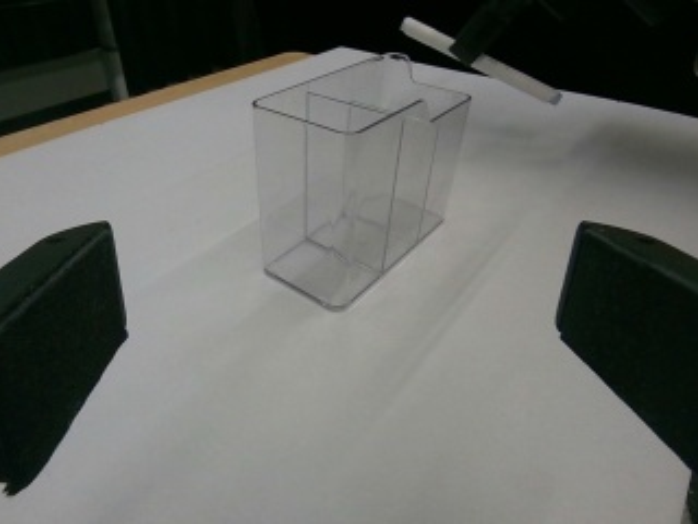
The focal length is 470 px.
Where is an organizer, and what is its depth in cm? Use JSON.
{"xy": [365, 201], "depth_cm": 22.7}
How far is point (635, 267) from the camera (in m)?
0.08
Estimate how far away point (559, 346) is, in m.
0.24
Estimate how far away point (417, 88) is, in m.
0.30
